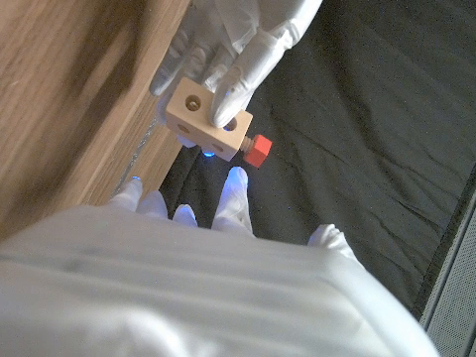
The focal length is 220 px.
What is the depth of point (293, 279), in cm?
6.4
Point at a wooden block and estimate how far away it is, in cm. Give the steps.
Position in the image: (188, 107)
Endpoints: (171, 99), (242, 140)
Apparent size = √((242 − 171)² + (140 − 99)²) = 82 px
Real size ≈ 6.3 cm
Depth = focal length × real size ÷ apparent size = 220 × 6.3 ÷ 82 = 16.9 cm
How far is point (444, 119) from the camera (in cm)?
68.1
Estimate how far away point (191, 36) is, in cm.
20.0
